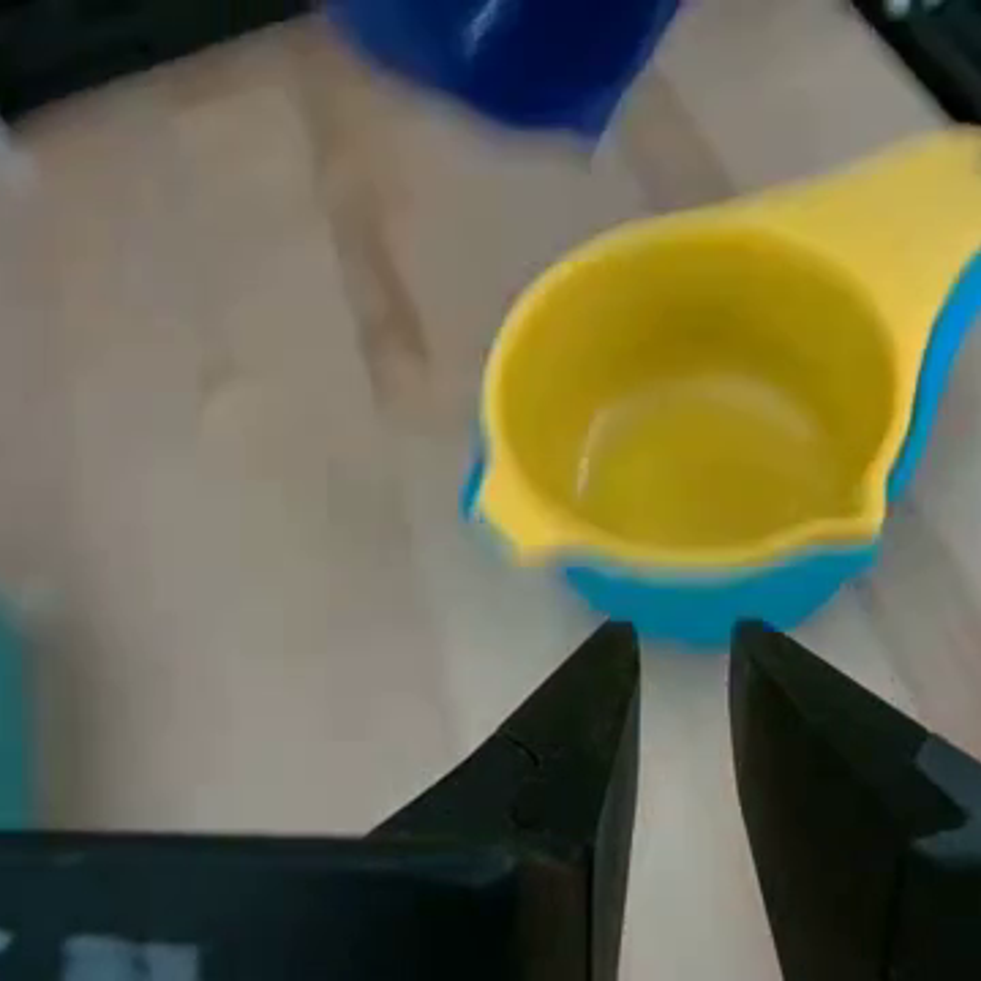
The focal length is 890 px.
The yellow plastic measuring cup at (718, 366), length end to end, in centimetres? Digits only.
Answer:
11.2
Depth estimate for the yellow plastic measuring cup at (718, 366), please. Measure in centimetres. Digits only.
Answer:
21.4
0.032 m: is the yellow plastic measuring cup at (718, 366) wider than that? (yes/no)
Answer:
yes
